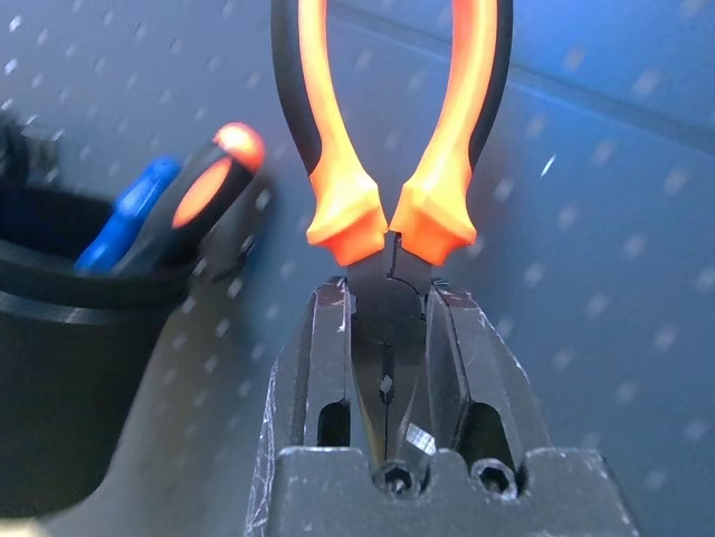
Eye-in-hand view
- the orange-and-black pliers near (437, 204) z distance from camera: 4 inches
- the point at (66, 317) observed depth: 6 inches
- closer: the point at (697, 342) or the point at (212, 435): The point at (697, 342)
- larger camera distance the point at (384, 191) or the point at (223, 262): The point at (223, 262)
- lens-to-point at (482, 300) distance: 7 inches
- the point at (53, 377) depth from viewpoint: 6 inches
